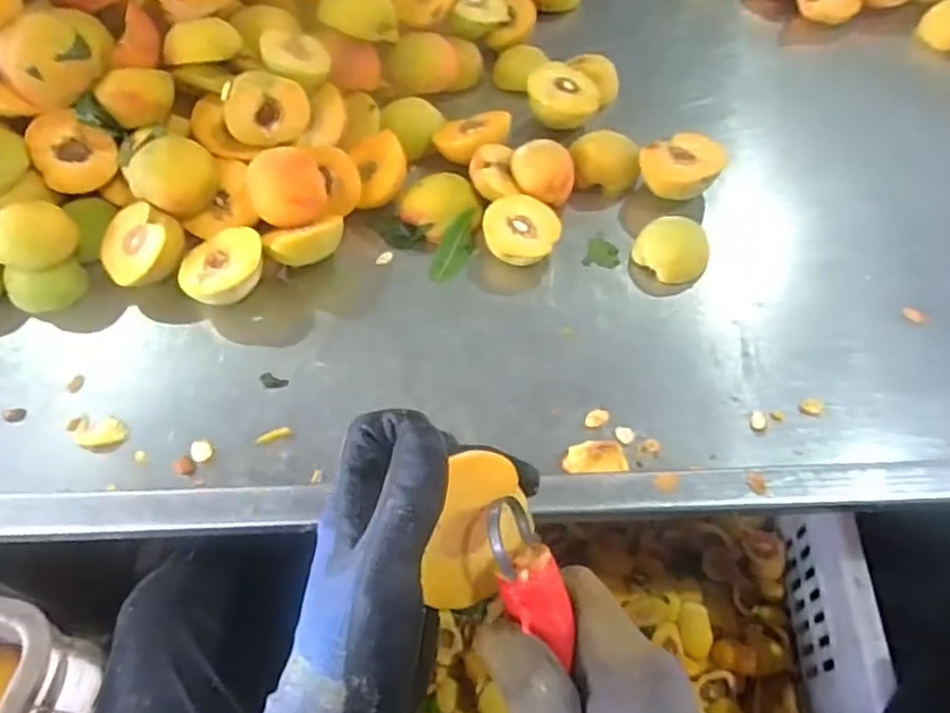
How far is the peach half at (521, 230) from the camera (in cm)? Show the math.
Endpoints: (482, 230), (561, 230)
Real size ≈ 6.0 cm
Size in the image = 561 - 482 = 79 px
Focal length ≈ 680 px
Depth = focal length · real size / size in the image = 680 · 6.0 / 79 = 51.6 cm
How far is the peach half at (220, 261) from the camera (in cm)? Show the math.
Endpoints: (179, 267), (262, 267)
Real size ≈ 6.2 cm
Size in the image = 262 - 179 = 83 px
Depth = focal length · real size / size in the image = 680 · 6.2 / 83 = 50.8 cm
